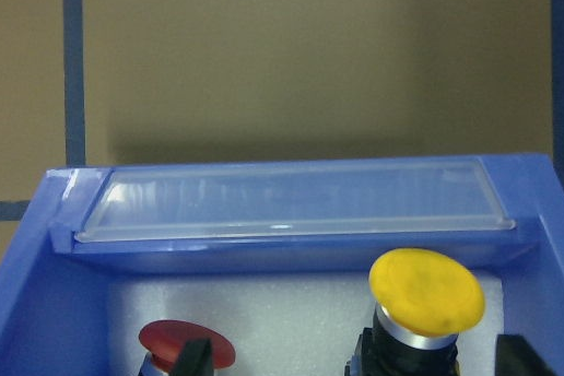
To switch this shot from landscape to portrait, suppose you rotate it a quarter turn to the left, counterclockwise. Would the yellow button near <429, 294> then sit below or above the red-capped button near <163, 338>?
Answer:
above
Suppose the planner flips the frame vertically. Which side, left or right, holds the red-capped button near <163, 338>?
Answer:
left
